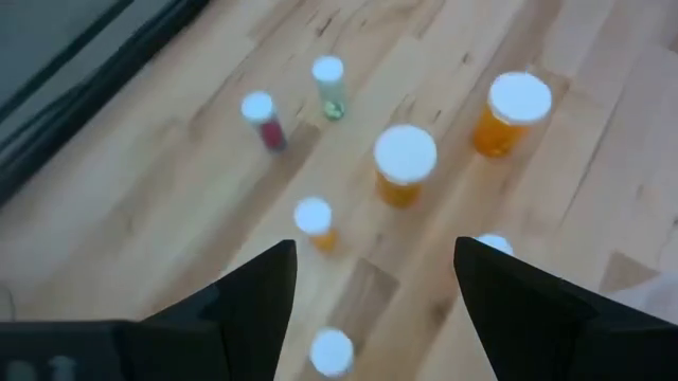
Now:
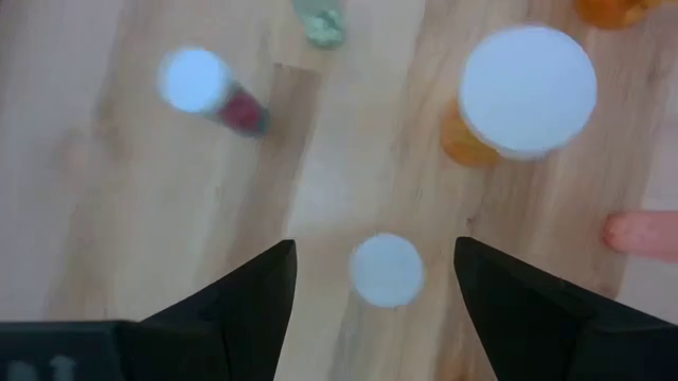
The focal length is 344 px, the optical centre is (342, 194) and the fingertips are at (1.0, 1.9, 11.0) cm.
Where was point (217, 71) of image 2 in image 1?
[271, 105]
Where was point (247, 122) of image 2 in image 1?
[274, 140]
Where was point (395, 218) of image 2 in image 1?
[337, 220]
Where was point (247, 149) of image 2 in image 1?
[268, 158]
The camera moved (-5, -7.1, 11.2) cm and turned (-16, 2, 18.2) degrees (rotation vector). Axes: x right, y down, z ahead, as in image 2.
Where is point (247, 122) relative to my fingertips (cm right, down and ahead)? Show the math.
Same point in image 1: (274, 140)
Lens distortion: small
Corrected for the turn = (274, 140) rotated by (16, -2, -18.2) degrees = (225, 64)
Disparity in y = 64 - 122 = -58 px
Pixels from centre = 64 - 194 = -130 px
Depth = (focal length * move down - pixels from centre * move ahead) / disparity = (344 * (-7.1) - (-130) * 11.2) / (-58) = (-2442.4 - (-1456)) / (-58) = -986.4 / (-58) = 17.0 cm
Right of the camera = (x - centre x) * depth / focal length = (247 - 342) * 17.0 / 344 = -4.7 cm
Down from the camera = (y - centre y) * depth / focal length = (122 - 194) * 17.0 / 344 = -3.6 cm
Offset = (right, down, depth) - fingertips = (-4.7, -3.6, 17.0) - (1.0, 1.9, 11.0) = (-5.7, -5.5, 6.0) cm
Between the fingers? no
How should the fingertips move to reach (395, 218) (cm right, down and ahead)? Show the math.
Same point in image 1: (337, 220)
Lens distortion: small
Corrected for the turn = (337, 220) rotated by (16, -2, -18.2) degrees = (318, 127)
Disparity in y = 127 - 218 = -91 px
Pixels from centre = 127 - 194 = -67 px
Depth = (focal length * move down - pixels from centre * move ahead) / disparity = (344 * (-7.1) - (-67) * 11.2) / (-91) = (-2442.4 - (-750.4)) / (-91) = -1692 / (-91) = 18.6 cm
Right of the camera = (x - centre x) * depth / focal length = (395 - 342) * 18.6 / 344 = 2.9 cm
Down from the camera = (y - centre y) * depth / focal length = (218 - 194) * 18.6 / 344 = 1.3 cm
Offset = (right, down, depth) - fingertips = (2.9, 1.3, 18.6) - (1.0, 1.9, 11.0) = (1.9, -0.6, 7.6) cm
Between the fingers? no
